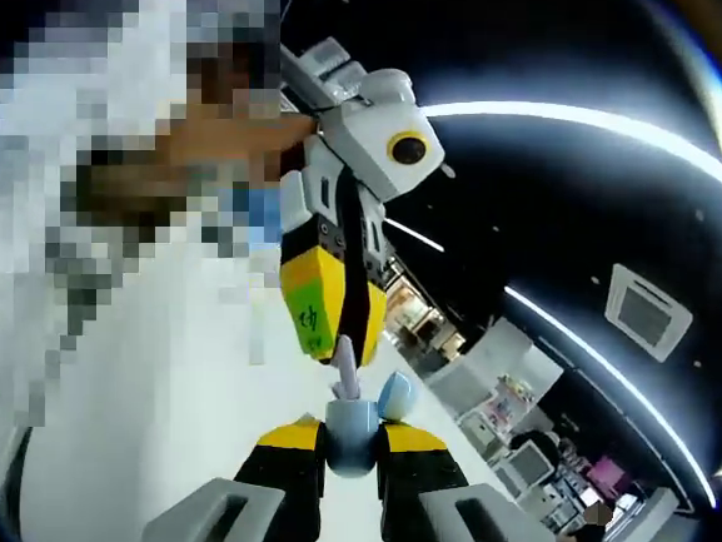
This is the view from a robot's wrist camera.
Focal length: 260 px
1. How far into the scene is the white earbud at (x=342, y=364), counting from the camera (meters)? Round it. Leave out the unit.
0.1
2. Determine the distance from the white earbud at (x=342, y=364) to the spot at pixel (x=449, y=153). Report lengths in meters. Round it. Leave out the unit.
3.3
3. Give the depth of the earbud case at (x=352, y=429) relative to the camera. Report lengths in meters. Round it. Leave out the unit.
0.1
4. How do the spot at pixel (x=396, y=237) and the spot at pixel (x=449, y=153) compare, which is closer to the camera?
spot at pixel (x=449, y=153)
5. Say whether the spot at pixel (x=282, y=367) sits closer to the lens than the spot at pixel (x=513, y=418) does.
yes
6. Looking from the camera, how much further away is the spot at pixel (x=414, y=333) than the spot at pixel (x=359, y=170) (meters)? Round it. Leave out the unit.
5.3
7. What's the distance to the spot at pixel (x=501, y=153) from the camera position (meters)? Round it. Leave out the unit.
2.2
